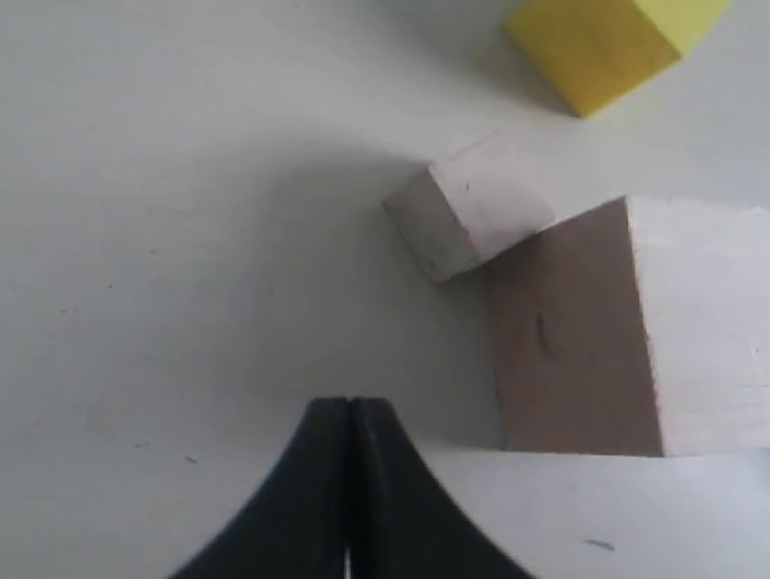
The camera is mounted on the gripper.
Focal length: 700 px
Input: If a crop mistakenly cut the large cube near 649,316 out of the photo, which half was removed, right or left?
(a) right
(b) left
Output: (a)
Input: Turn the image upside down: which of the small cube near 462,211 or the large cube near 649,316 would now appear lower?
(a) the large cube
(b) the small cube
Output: (b)
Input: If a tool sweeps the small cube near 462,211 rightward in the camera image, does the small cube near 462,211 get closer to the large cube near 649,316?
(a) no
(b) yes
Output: (b)
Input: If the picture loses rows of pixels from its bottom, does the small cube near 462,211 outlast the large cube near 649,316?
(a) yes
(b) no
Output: (a)
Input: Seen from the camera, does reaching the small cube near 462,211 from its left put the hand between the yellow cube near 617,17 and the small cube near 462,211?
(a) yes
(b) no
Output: (b)
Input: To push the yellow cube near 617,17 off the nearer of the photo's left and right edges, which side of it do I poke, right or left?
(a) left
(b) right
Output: (a)
